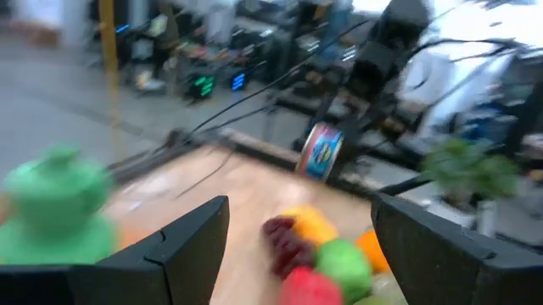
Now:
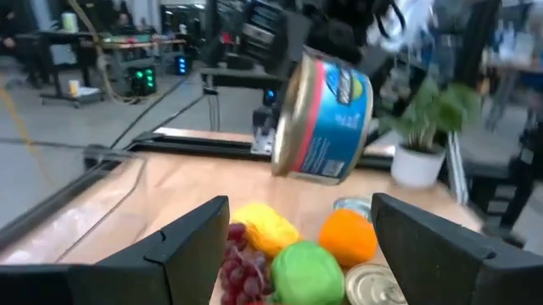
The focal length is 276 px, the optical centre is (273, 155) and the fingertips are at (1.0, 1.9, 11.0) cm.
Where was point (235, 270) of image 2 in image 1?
[288, 245]
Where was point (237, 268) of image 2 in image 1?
[291, 243]
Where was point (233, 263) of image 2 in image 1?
[287, 241]
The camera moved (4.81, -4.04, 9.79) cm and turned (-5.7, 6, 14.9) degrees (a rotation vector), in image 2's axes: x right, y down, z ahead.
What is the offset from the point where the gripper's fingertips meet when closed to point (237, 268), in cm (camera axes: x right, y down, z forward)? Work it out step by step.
Match in image 1: (291, 243)
Lens distortion: small
With the camera's turn undone = (291, 243) rotated by (5.7, -6, -14.9) degrees = (280, 210)
Shift in y = 210 - 268 = -58 px
Pixels from centre = 210 - 155 = 55 px
Depth = (focal length * move down - pixels from centre * move ahead) / shift = (276 * (-4.04) - 55 * 9.79) / (-58) = (-1115.04 - 538.45) / (-58) = -1653.49 / (-58) = 28.5 cm
Right of the camera: about -3.8 cm
Down from the camera: about 11.9 cm
Offset = (right, down, depth) - fingertips = (-3.8, 11.9, 28.5) - (1.0, 1.9, 11.0) = (-4.8, 10.0, 17.5) cm
Between the fingers? no
